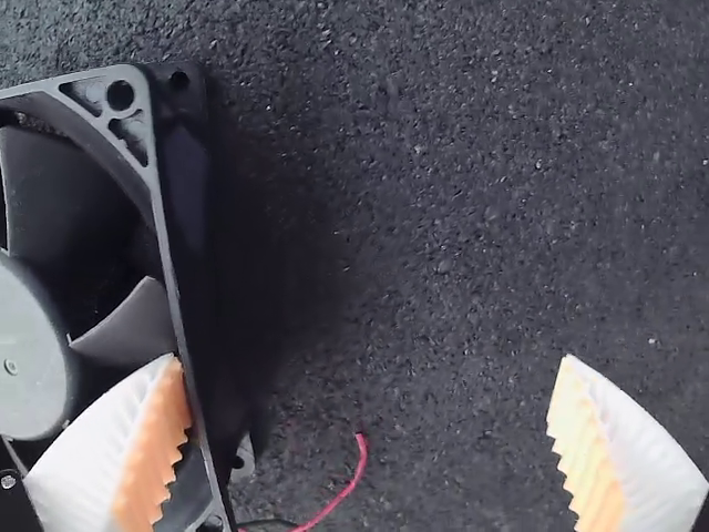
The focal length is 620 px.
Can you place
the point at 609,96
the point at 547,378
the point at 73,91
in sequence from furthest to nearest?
the point at 547,378
the point at 609,96
the point at 73,91

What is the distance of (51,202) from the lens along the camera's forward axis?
9.1 centimetres

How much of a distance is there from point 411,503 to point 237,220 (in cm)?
7.9

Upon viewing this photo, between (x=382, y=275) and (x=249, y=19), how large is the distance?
0.057 m

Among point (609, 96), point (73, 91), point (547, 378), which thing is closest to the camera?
point (73, 91)

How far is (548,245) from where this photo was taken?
11.8cm

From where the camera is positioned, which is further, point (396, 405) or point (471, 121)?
point (396, 405)

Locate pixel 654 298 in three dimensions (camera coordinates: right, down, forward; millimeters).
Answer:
(65, 4, 122)

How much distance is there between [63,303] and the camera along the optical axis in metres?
0.094

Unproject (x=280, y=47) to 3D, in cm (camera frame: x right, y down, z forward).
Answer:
(-1.5, -4.3, 10.6)

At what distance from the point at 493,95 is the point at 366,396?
68mm

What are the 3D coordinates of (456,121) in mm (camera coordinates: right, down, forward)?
(18, -30, 110)

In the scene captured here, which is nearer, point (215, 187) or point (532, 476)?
point (215, 187)

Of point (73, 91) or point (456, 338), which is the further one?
point (456, 338)

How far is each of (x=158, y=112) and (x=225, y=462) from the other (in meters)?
0.063

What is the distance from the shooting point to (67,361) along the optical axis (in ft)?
0.310

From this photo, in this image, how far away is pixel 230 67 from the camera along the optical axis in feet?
0.351

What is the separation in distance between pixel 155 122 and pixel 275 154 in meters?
0.031

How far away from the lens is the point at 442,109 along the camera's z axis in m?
0.110

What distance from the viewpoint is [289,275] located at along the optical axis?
12.1cm

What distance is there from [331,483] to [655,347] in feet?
0.272

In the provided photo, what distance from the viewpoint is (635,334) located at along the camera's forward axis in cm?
12.4

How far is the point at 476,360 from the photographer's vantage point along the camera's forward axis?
0.416 feet
